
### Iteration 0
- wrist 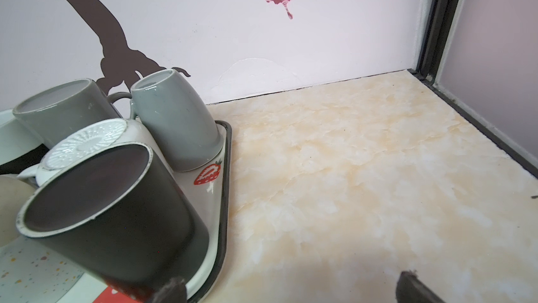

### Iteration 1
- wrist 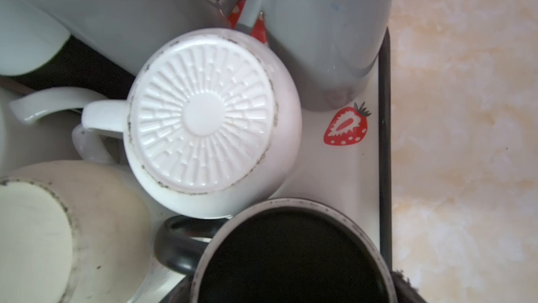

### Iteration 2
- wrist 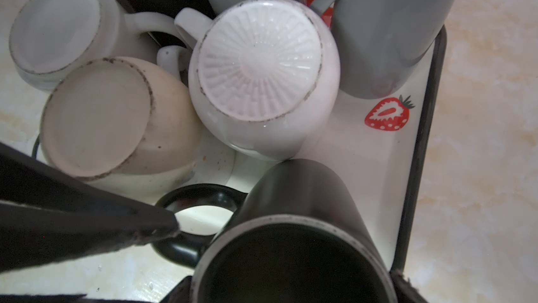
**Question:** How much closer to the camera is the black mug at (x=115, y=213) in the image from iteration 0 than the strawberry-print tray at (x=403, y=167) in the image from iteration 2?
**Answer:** 6.4 cm


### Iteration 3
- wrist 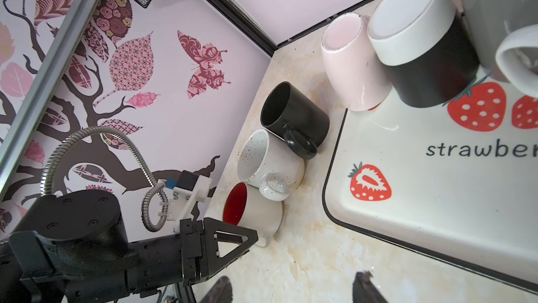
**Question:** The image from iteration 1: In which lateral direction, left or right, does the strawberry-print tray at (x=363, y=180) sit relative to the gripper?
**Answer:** Right

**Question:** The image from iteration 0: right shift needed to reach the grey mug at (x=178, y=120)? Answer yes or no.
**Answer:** No

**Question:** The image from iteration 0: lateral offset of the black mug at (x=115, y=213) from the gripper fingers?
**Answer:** 10.0 cm left

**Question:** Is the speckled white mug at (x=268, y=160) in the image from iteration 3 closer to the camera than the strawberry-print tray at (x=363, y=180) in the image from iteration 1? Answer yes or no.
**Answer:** No

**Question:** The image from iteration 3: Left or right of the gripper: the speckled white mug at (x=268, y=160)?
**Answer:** Left

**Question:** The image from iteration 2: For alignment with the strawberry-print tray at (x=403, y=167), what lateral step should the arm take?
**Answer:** 10.1 cm right

